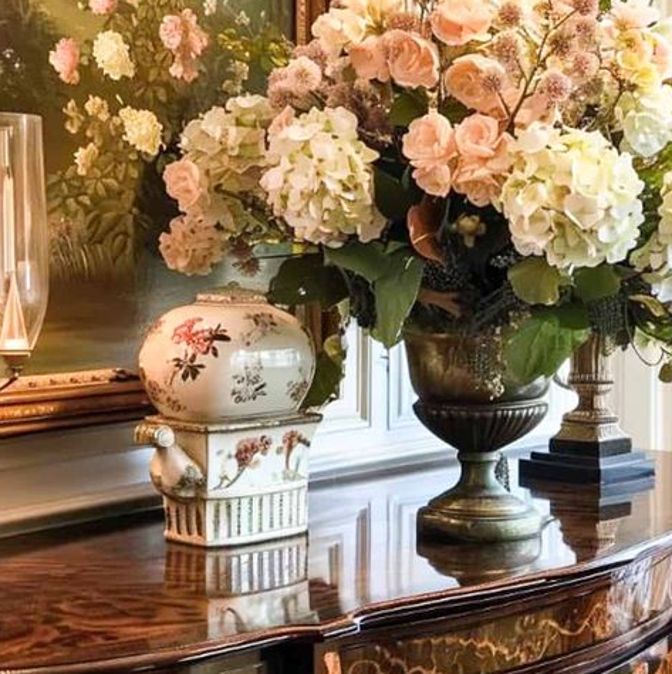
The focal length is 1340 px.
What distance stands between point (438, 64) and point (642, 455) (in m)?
0.92

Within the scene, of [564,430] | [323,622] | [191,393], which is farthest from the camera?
[564,430]

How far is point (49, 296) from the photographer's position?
1794 millimetres

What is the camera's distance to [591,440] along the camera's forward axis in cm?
216

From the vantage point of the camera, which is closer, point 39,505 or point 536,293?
point 536,293

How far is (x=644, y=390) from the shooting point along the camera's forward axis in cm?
383

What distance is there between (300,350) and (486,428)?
0.28 metres

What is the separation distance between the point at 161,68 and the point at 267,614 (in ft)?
2.87

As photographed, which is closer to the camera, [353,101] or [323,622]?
[323,622]

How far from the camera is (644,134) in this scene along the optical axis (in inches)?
62.0

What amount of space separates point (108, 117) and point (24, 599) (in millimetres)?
707

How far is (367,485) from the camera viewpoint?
220 cm

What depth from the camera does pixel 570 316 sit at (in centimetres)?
159

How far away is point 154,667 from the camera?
126cm

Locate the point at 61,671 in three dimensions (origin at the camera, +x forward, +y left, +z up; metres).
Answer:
(1.21, 0.24, -0.30)

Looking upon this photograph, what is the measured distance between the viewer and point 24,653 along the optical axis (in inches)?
49.5

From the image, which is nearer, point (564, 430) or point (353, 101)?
point (353, 101)

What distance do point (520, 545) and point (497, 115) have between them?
55cm

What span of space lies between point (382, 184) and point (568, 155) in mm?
244

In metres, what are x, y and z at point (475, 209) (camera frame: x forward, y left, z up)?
(1.62, -0.17, 0.15)

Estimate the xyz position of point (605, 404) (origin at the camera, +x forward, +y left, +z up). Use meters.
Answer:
(2.20, -0.45, -0.11)

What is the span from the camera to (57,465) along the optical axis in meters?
1.85

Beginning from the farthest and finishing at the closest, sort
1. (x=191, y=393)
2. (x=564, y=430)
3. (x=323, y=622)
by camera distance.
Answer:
1. (x=564, y=430)
2. (x=191, y=393)
3. (x=323, y=622)
